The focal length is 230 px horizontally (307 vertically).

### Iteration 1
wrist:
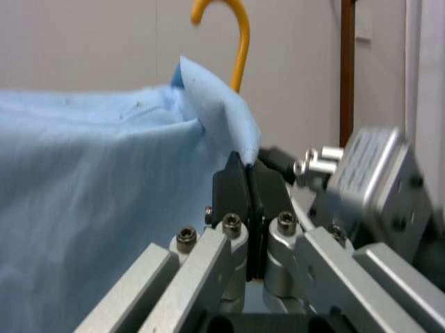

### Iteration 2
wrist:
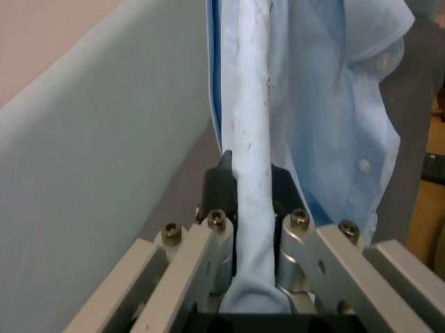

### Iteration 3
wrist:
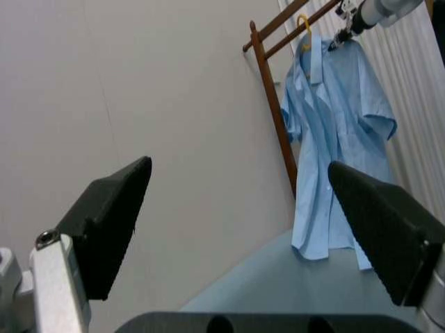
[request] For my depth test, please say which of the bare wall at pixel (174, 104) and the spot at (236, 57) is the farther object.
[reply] The spot at (236, 57)
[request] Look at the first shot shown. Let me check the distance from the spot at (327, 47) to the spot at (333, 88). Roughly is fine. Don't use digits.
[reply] Twelve centimetres
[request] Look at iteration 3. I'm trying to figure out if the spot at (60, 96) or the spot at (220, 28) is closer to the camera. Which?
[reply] The spot at (60, 96)
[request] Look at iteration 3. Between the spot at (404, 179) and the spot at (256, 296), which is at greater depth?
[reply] The spot at (404, 179)
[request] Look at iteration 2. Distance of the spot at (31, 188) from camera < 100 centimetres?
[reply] Yep
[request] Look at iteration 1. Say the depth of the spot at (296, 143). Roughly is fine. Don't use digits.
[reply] Eighty-eight centimetres
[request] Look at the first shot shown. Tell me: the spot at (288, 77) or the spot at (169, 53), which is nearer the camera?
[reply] The spot at (169, 53)
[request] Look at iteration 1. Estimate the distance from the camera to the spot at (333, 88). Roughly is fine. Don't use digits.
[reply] Ninety-two centimetres
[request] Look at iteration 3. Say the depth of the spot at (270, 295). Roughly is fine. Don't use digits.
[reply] Eighty-three centimetres
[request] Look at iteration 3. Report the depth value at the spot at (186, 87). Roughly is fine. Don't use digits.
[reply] Ninety centimetres
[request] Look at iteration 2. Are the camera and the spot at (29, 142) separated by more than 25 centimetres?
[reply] Yep
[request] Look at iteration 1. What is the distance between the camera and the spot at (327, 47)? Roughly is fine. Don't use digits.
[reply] Ninety-one centimetres
